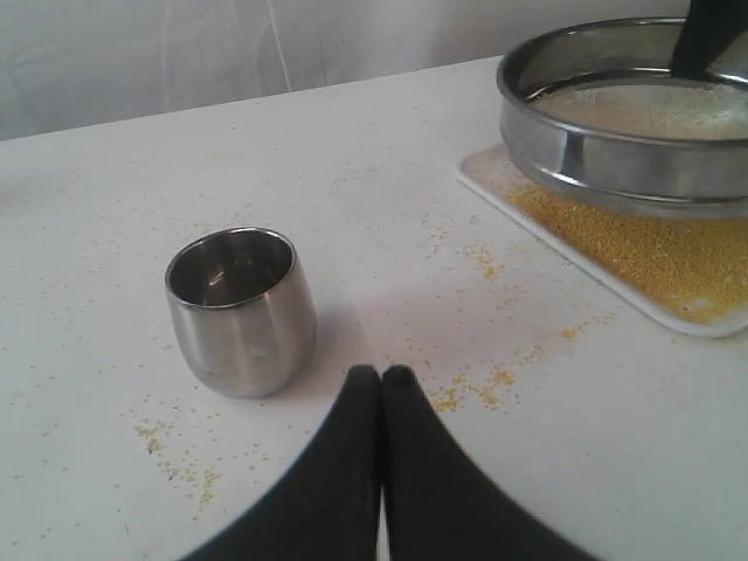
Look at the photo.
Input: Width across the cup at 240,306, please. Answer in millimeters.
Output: 68
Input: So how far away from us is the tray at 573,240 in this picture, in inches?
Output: 16.2
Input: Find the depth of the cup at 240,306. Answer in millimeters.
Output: 263
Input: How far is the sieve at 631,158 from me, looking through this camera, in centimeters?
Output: 31.6
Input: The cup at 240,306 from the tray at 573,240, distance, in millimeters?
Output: 255
